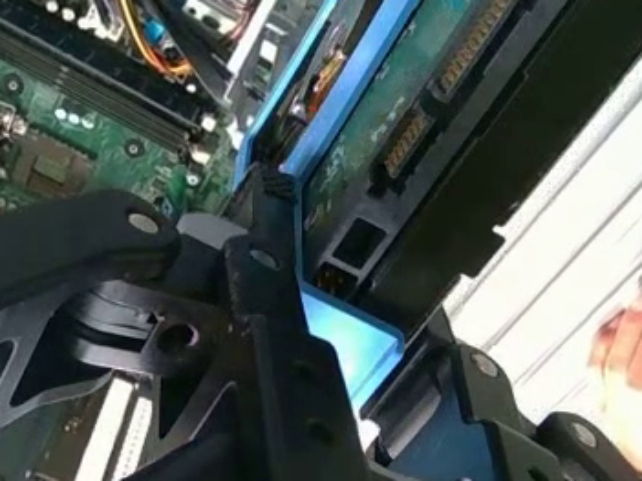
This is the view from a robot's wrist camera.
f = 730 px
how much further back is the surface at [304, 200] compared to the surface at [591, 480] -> 4 cm
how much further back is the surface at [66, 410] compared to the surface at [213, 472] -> 38 cm
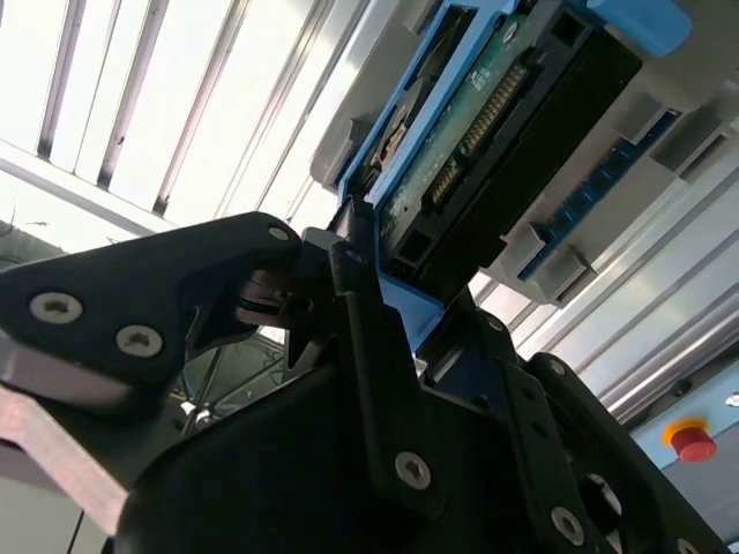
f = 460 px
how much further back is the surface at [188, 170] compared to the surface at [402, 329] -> 22 cm
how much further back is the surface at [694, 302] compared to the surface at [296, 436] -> 29 cm
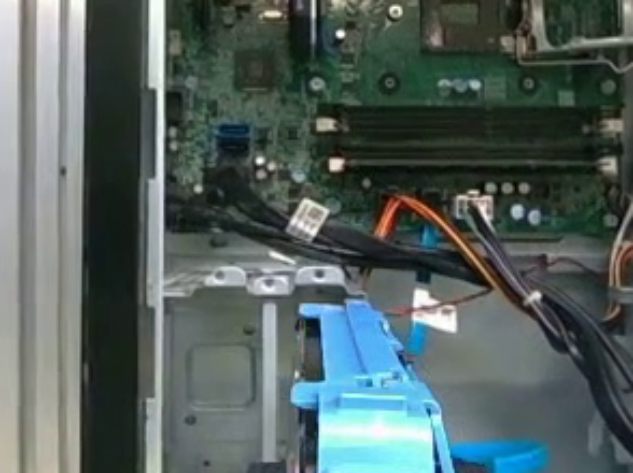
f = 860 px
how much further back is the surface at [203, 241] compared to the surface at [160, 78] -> 17 cm
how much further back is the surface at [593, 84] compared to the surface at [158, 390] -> 15 cm
